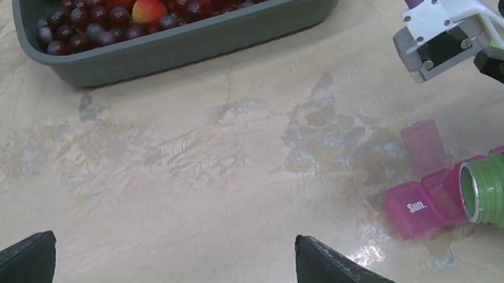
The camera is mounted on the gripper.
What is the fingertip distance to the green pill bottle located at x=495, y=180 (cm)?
It's 22.5 cm.
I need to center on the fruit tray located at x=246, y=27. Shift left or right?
That's right.
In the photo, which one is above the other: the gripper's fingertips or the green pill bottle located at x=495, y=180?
The green pill bottle located at x=495, y=180 appears above the gripper's fingertips in the photo.
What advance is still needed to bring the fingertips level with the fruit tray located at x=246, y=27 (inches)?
About 11.3 in, forward only.
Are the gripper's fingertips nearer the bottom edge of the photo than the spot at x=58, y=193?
Yes.
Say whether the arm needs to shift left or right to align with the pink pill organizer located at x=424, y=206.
Right!
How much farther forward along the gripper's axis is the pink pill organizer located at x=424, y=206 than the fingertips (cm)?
Estimated 10.2 cm.
